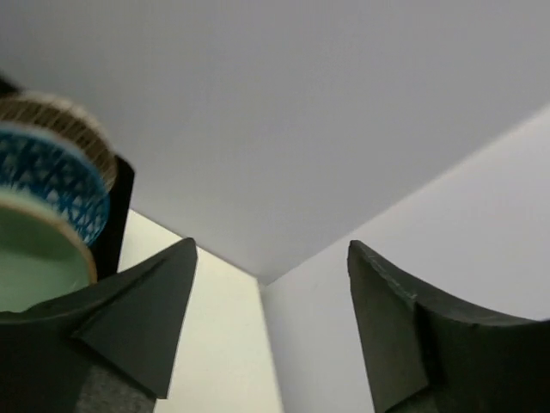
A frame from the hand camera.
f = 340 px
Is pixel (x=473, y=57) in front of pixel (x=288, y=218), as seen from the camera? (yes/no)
yes

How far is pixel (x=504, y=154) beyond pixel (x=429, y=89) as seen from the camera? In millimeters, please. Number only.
82

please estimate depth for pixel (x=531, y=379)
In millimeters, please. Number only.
43

